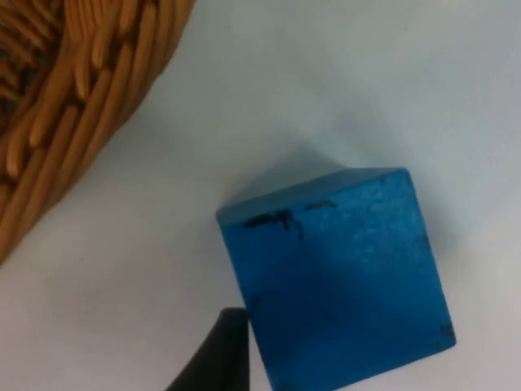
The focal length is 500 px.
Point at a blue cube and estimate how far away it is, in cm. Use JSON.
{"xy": [337, 282], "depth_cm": 12.6}
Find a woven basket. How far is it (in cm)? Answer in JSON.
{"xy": [73, 105], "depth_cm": 10.3}
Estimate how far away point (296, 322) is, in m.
0.126
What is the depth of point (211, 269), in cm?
17.2
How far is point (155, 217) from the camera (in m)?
0.168
